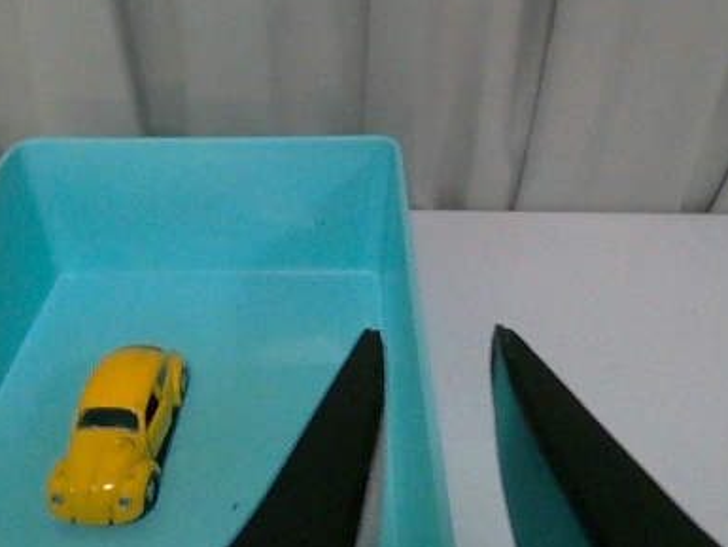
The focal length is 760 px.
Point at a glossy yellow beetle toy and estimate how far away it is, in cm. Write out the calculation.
Location: (121, 434)
Opposite edges: (92, 524), (140, 347)
Apparent size = √((140 − 92)² + (524 − 347)²) = 183 px
Real size ≈ 8.9 cm
Depth = focal length × real size ÷ apparent size = 760 × 8.9 ÷ 183 = 37.0 cm
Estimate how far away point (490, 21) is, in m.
0.504
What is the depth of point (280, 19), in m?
0.503
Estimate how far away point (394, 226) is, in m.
0.429
